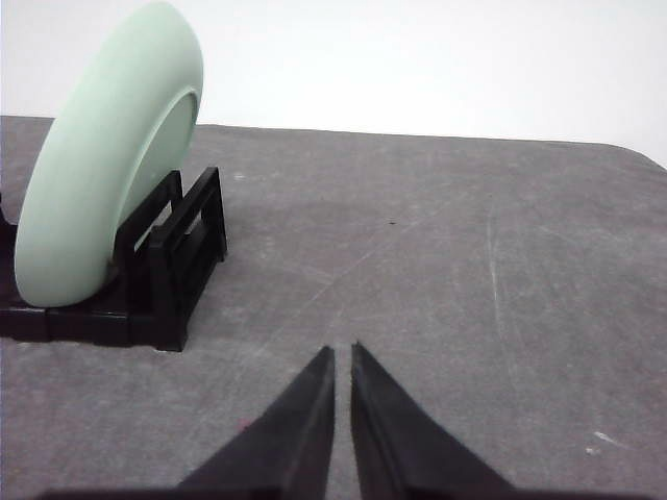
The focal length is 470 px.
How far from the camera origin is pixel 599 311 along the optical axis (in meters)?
0.352

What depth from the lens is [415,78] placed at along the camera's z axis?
0.665 m

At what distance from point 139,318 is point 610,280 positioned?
0.358 meters

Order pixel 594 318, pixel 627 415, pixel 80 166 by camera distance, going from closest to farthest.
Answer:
1. pixel 80 166
2. pixel 627 415
3. pixel 594 318

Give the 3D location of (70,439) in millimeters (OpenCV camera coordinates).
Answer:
(-138, 97, 241)

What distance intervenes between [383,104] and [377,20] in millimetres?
110

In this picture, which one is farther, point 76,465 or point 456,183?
point 456,183

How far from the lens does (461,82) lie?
2.185 feet

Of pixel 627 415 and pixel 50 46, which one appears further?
pixel 50 46

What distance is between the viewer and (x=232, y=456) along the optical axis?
0.244 ft

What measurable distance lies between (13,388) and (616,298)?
0.413 meters

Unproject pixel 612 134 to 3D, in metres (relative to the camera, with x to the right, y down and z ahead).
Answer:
(0.394, -0.167, 0.693)

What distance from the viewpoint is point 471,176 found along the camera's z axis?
0.574 metres

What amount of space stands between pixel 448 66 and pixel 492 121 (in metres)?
0.104

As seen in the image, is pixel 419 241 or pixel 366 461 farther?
pixel 419 241

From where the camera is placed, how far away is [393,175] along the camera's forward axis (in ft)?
1.860

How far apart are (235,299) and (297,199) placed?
0.586 feet

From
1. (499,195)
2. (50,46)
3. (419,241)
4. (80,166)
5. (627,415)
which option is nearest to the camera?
(80,166)

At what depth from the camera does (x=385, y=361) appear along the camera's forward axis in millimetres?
297

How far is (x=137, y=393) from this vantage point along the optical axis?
268mm

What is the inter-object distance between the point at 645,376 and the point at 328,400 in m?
0.281

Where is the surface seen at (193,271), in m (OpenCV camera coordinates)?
(-0.103, 0.016, 0.327)

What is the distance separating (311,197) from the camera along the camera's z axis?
504 mm
